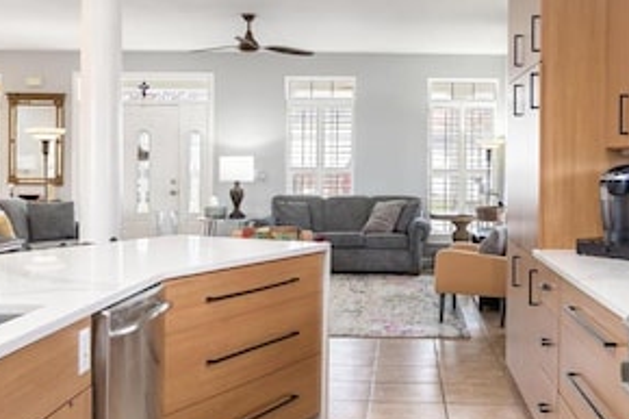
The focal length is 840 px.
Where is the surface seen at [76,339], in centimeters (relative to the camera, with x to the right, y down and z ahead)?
(-57, 31, 211)

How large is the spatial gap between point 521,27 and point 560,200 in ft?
3.54

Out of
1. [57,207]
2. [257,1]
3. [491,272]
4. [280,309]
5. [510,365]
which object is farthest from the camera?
[57,207]

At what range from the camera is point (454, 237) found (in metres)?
9.08

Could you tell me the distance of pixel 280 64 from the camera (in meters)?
10.8

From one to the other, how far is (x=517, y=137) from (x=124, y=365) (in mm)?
2823

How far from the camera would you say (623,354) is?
6.67 ft

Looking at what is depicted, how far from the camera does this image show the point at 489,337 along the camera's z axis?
237 inches

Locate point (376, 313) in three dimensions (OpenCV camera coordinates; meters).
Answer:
(0.52, 0.87, 7.02)

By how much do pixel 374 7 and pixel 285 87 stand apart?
3297 mm

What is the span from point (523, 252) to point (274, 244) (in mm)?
1278

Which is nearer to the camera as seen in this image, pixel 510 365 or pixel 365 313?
pixel 510 365

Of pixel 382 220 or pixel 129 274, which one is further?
pixel 382 220

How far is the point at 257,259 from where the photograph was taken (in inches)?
129

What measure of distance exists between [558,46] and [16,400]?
9.15 feet

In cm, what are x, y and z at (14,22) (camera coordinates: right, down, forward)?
(-310, -194, 896)

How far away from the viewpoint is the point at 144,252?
3404 millimetres

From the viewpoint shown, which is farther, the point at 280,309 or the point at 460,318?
the point at 460,318

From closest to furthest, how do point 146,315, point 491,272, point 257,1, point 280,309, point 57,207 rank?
point 146,315, point 280,309, point 491,272, point 257,1, point 57,207

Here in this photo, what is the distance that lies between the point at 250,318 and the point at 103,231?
2.11 metres

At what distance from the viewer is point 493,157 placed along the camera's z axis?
1041 centimetres

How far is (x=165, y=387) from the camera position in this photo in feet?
9.19

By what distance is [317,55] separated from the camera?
1072 cm
